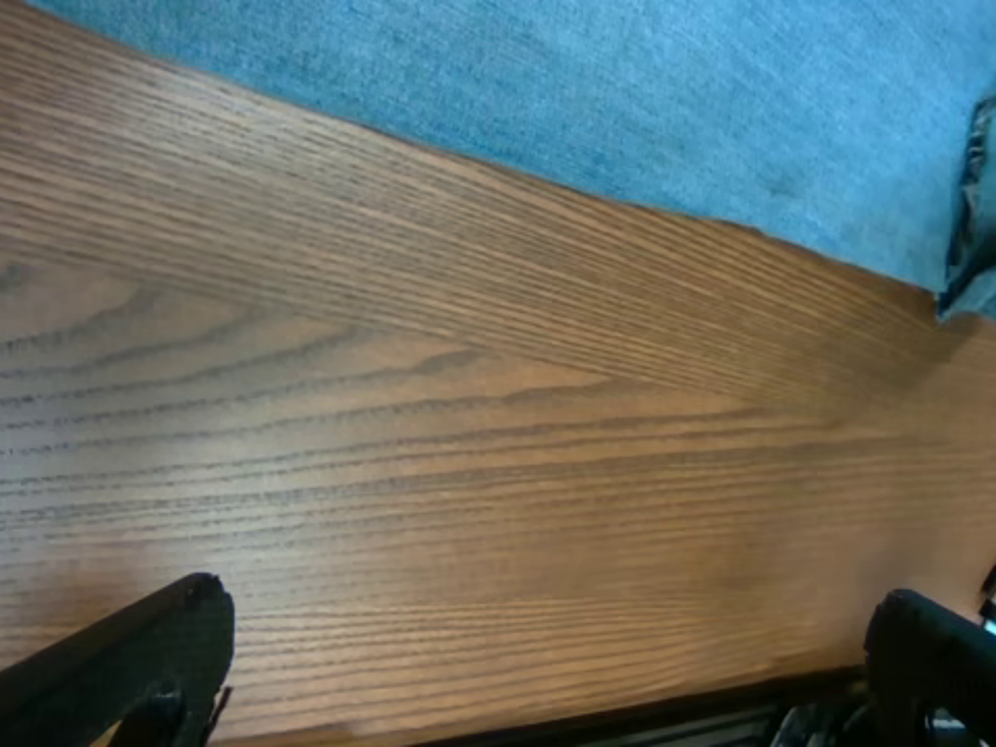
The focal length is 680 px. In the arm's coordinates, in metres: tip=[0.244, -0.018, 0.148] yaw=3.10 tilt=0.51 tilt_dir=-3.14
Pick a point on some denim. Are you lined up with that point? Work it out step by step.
Denim: at (766, 115)
Going straight down, the gripper lands at: (310, 294)
Error right in the image ≈ 0.193 m
Error up in the image ≈ 0.052 m
Image right, in the arm's axes = (cos(yaw), sin(yaw)) = (cos(3.10), sin(3.10)) = (-0.999, 0.042)
Image up, in the arm's axes = (-sin(yaw), cos(yaw)) = (-0.042, -0.999)
Move = error right · image right + error up · image up = 0.193 · (-0.999, 0.042) + 0.052 · (-0.042, -0.999) = (-0.195, -0.044) m
Goal = tip + move = (0.244, -0.018) + (-0.195, -0.044) = (0.049, -0.062) m
Distance to move = √((-0.195)² + (-0.044)²) = 0.200 m
Lined up (within 0.02 m)? 0.200 ≥ 0.02, so no
